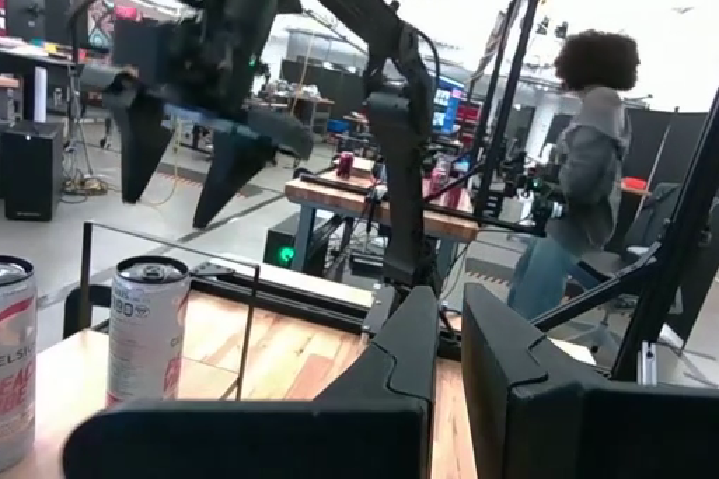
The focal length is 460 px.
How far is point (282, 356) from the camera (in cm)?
65.3
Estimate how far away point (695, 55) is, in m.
4.36
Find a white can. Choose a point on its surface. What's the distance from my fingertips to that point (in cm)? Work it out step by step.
Where the fingertips would meet: at (438, 310), depth ≈ 11.0 cm
White can: at (152, 282), depth ≈ 35.7 cm
Forward = object depth − fingertip depth = 35.7 − 11.0 = 24.7 cm
Right of the fingertips ≈ -20.4 cm
Down from the fingertips ≈ 2.2 cm
Straight-line distance = √(forward² + right² + down²) = √(24.7² + (-20.4)² + 2.2²) = 32.1 cm
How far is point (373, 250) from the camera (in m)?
2.95
